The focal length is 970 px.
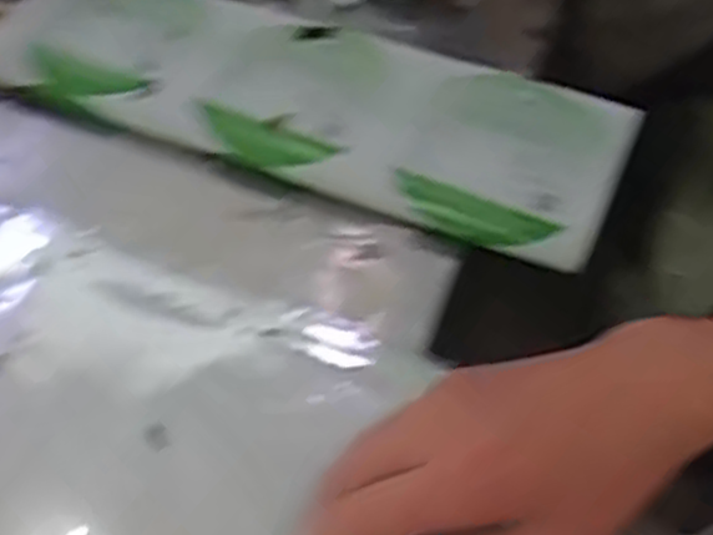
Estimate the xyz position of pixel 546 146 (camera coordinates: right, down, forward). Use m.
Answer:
(0.129, -0.083, 0.669)

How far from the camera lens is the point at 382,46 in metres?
0.759

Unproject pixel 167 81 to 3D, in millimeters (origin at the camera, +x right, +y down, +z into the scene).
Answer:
(-142, -140, 715)

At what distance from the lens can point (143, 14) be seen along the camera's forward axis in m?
0.751

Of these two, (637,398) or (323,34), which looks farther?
(323,34)

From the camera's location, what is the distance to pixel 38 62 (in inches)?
28.64

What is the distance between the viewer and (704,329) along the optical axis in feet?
1.156

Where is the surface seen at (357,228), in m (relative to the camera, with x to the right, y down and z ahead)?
(0.000, -0.028, 0.690)

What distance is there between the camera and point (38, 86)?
0.734 metres

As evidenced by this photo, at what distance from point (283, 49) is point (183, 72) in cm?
9.2

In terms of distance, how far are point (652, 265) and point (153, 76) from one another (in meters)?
0.776

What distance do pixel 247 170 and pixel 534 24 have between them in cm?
34.2

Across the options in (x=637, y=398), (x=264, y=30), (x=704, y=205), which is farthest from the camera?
(x=704, y=205)

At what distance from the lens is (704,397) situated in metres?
0.346

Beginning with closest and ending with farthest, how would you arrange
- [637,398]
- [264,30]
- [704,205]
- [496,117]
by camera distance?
[637,398] < [496,117] < [264,30] < [704,205]

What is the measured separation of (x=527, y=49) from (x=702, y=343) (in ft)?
1.910

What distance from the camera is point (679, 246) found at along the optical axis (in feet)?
4.039

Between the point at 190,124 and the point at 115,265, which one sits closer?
the point at 115,265

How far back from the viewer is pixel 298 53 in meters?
0.766

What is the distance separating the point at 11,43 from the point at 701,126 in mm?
709

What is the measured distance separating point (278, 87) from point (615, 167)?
0.265 meters

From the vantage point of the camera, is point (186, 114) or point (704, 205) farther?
point (704, 205)

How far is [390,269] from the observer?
0.674 m
